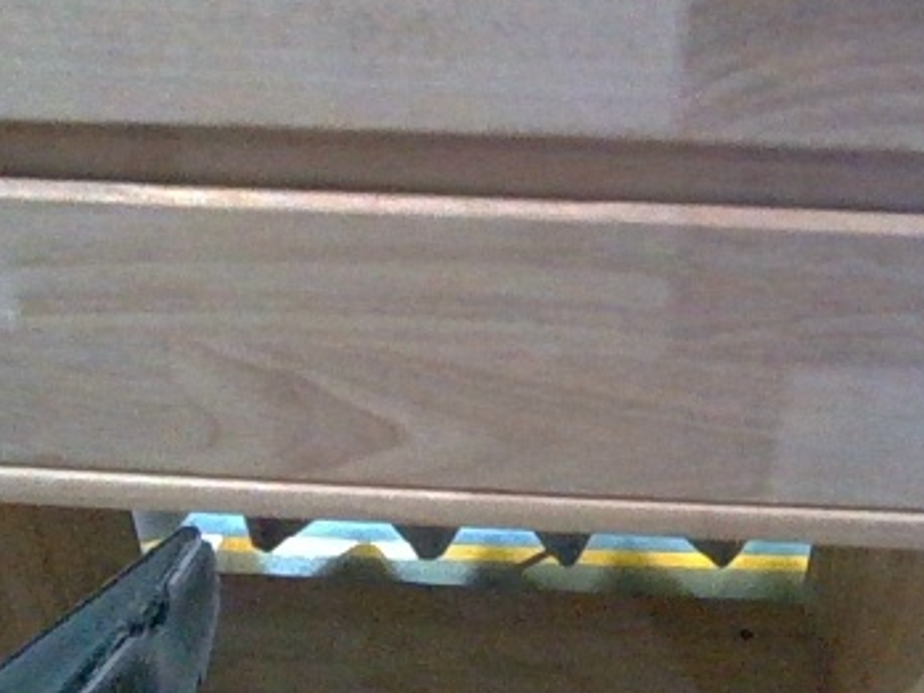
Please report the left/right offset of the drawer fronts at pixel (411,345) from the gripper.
left by 0.059 m
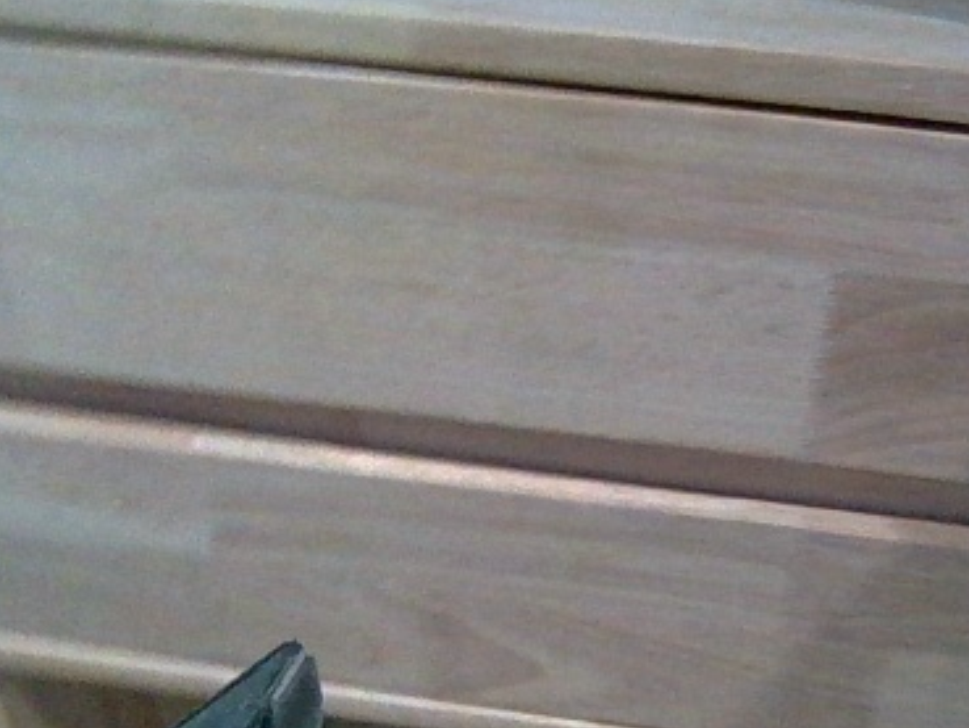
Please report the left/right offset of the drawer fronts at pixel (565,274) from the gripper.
left by 0.035 m
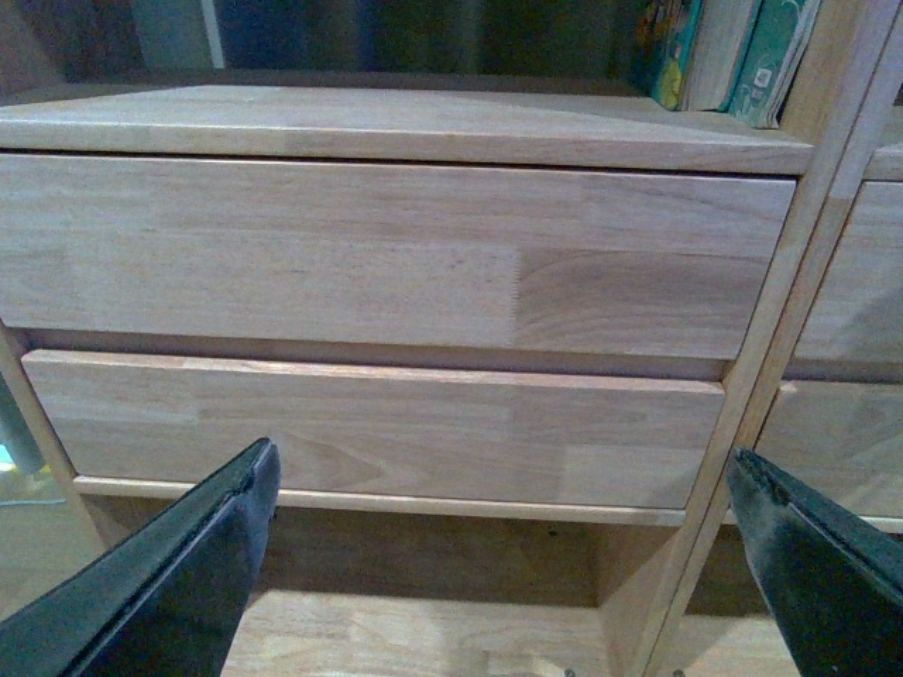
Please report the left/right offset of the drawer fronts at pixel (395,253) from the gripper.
left by 0.046 m
